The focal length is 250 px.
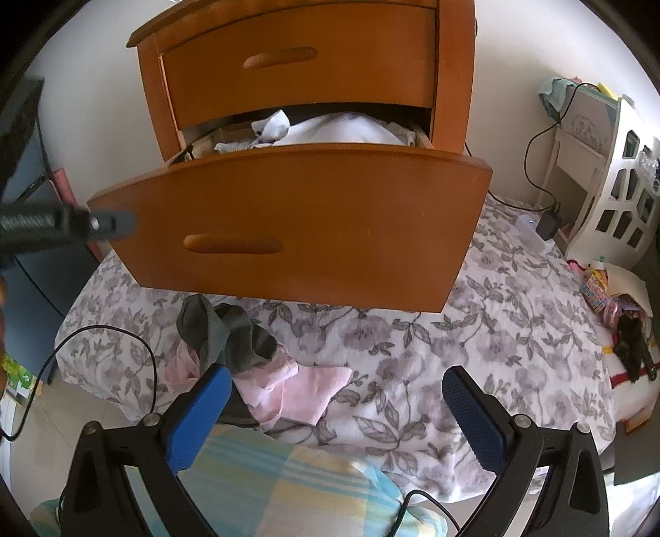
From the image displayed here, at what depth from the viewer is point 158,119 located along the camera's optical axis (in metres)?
0.26

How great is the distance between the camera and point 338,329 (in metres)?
0.36

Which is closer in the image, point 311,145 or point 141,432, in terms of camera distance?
point 141,432

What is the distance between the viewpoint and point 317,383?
0.29 meters

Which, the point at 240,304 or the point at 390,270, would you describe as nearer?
the point at 390,270

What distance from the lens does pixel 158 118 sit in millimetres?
258

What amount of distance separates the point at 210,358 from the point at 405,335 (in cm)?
25.6

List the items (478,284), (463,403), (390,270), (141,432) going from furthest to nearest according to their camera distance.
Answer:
(478,284) → (390,270) → (463,403) → (141,432)

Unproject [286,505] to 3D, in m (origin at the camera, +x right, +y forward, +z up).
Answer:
(-0.033, 0.125, -0.147)

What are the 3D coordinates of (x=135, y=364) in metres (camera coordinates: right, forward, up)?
(-0.343, 0.322, -0.127)

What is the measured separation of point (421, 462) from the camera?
21.2 cm

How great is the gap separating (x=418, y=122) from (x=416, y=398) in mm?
394

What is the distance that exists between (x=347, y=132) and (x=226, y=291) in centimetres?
23.9

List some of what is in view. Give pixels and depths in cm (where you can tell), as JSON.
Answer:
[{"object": "pink garment", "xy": [297, 388], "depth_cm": 28.4}, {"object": "dark bar", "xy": [62, 225]}, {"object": "checked cloth", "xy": [268, 488], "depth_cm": 13.6}, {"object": "floral sheet", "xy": [454, 351], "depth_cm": 32.2}]

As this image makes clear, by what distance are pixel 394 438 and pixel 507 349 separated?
0.22 meters

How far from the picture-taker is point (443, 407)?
0.27 m

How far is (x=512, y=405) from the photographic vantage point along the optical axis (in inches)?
10.15

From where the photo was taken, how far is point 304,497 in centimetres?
13.5
